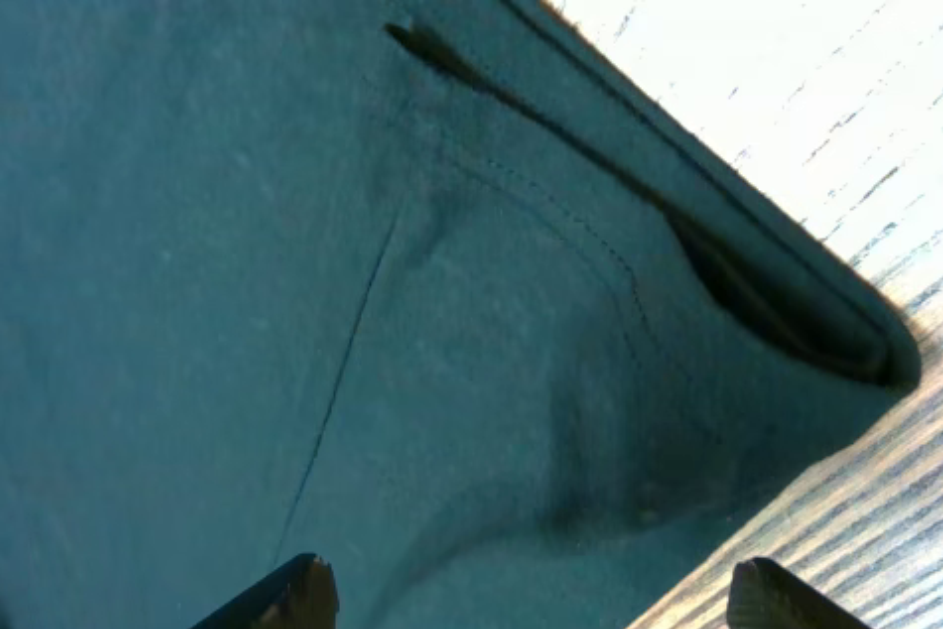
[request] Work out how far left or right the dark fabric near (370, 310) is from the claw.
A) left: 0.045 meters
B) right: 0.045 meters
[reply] A
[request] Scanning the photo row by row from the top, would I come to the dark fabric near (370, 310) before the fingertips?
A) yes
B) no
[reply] A
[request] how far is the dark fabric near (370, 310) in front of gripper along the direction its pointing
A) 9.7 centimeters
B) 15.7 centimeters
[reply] A
